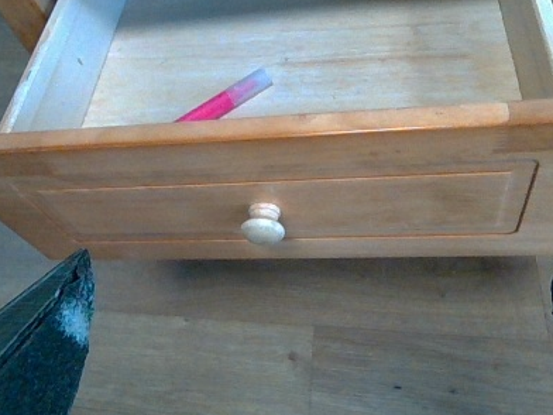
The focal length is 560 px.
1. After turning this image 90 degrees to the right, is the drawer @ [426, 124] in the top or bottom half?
Bottom.
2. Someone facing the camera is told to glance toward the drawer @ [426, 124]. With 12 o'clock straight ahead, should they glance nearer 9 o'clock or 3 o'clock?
9 o'clock.
